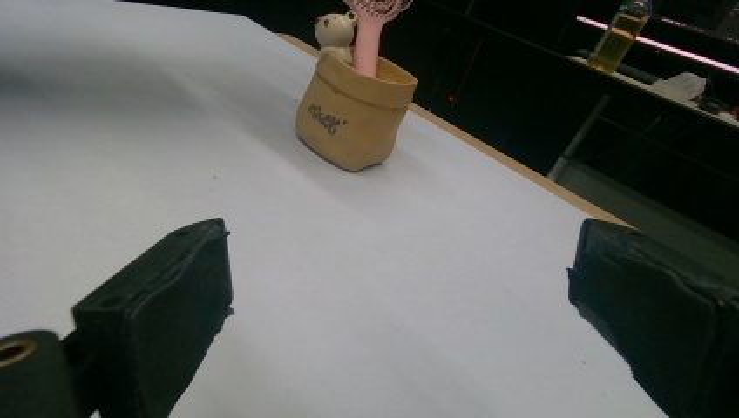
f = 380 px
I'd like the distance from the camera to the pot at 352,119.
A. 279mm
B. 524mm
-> A
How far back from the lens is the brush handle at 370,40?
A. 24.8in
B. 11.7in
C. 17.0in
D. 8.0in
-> B
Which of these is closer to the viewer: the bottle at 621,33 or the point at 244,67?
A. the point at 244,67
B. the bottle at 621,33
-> A
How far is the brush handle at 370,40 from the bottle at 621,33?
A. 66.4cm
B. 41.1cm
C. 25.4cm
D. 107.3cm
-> D
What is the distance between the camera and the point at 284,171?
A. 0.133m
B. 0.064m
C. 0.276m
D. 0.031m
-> C
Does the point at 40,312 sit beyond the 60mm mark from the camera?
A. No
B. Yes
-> B
